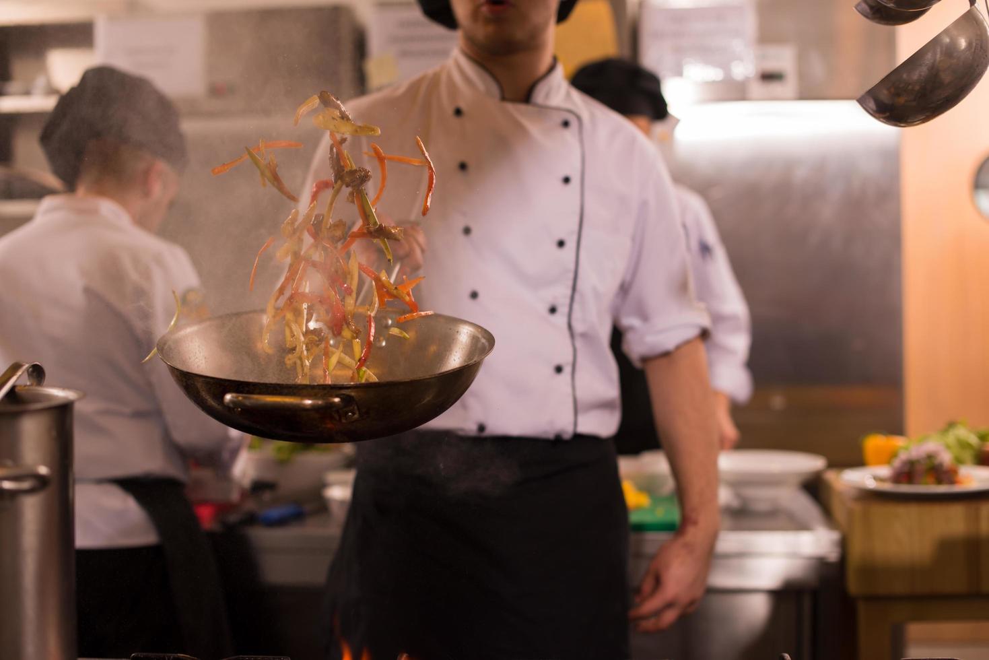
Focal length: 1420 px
measured distance the wok at pixel (324, 409) to the white plate at pixel (769, 467) ... 1.47 m
depth reading for the black chef hat at pixel (111, 120) ... 2.36 m
measured depth of the white plate at pixel (769, 467) ... 2.87 m
shallower of the spot at pixel (416, 182) and the spot at pixel (265, 395) ... The spot at pixel (265, 395)
distance from the spot at pixel (382, 10) to the black chef hat at pixel (111, 120) ... 1.46 m
the wok at pixel (324, 409) depth (from camera) ... 1.62 m
closer one (the spot at pixel (382, 10), the spot at pixel (10, 279)) ... The spot at pixel (10, 279)
